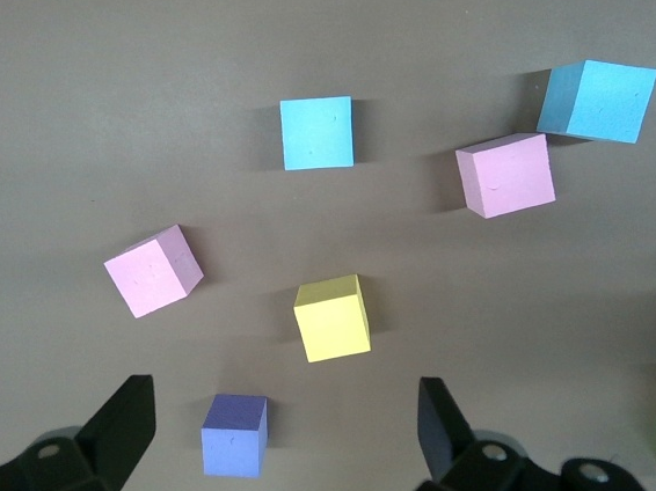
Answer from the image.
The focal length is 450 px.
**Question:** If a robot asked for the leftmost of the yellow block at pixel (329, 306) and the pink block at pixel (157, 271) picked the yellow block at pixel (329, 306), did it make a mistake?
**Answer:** Yes

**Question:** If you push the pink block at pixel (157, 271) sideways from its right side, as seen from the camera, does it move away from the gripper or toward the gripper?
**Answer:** Away from the gripper

